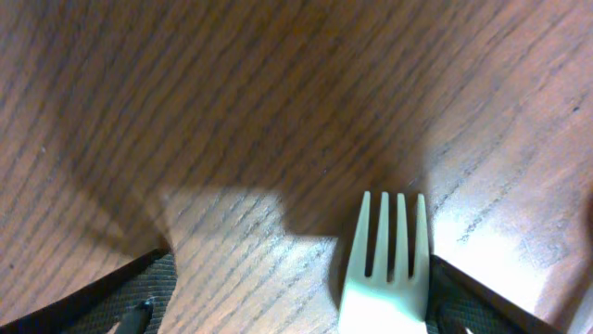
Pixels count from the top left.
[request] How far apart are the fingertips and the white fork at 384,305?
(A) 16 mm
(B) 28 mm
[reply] (B)
